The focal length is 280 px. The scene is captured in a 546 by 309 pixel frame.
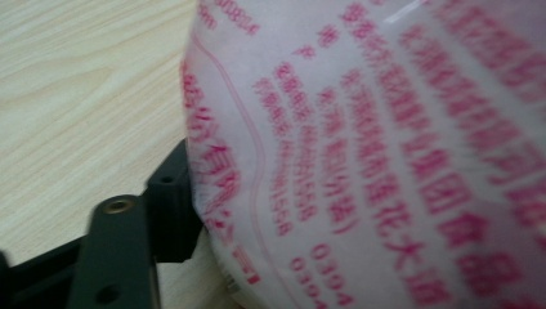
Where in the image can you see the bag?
[388, 160]

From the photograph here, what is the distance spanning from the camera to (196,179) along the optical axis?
85 millimetres

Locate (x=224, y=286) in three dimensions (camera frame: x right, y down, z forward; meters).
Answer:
(-0.016, 0.044, 0.093)

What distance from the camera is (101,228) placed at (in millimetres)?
66

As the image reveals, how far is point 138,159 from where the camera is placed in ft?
0.371

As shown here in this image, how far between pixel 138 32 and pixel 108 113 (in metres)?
0.053

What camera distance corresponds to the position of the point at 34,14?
0.153 meters

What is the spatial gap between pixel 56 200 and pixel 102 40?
0.086m

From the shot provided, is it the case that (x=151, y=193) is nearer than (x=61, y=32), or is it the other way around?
(x=151, y=193)

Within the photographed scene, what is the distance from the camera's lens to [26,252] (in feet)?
0.314

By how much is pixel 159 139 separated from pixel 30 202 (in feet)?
0.168

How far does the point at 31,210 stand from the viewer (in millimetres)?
103

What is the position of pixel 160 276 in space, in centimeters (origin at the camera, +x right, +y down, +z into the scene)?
(-3.8, 4.1, 9.4)

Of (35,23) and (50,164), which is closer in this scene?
(50,164)

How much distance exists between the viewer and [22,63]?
136 millimetres

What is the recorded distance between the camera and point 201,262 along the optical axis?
0.096 metres

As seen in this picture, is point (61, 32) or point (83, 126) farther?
point (61, 32)

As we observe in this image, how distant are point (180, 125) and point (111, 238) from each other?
6.6 centimetres
